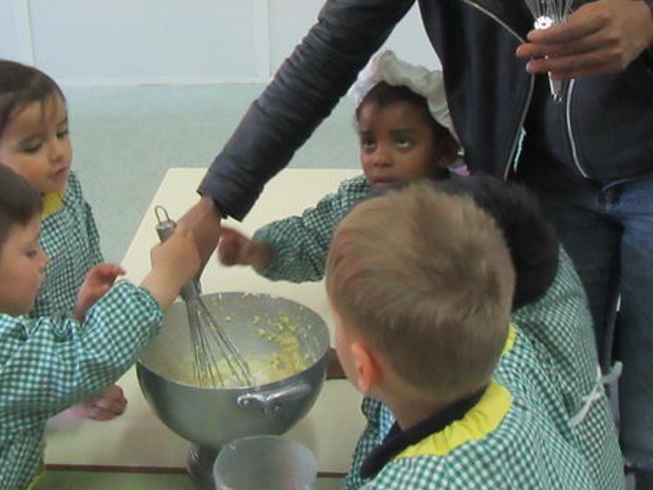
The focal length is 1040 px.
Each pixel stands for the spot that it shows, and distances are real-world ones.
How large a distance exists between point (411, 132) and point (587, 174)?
486 mm

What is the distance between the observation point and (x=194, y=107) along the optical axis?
4.45 metres

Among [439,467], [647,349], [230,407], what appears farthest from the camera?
[647,349]

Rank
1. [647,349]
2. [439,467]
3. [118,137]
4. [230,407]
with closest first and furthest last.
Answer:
1. [439,467]
2. [230,407]
3. [647,349]
4. [118,137]

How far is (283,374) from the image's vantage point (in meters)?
1.39

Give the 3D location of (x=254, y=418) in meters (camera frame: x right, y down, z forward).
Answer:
(-0.08, 0.19, 1.20)

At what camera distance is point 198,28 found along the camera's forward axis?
4645 millimetres

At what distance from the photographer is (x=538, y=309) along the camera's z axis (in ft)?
4.27

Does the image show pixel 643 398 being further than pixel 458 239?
Yes

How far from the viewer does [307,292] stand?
69.9 inches

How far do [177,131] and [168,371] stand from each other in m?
2.87

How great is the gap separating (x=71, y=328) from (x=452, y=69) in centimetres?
61

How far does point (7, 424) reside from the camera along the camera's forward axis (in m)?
1.23

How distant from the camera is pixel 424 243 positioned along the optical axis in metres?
1.01

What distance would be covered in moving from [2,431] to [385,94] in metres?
0.86

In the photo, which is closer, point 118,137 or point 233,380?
point 233,380

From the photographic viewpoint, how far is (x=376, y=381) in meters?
1.04

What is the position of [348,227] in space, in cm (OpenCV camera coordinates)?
(2, -2, 105)

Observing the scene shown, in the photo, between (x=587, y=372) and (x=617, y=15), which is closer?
(x=617, y=15)

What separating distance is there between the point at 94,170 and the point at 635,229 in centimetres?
275

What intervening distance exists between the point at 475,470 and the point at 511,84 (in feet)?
1.86

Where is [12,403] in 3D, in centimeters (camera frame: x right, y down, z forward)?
(-35, 17, 118)

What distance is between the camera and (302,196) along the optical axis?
207 centimetres
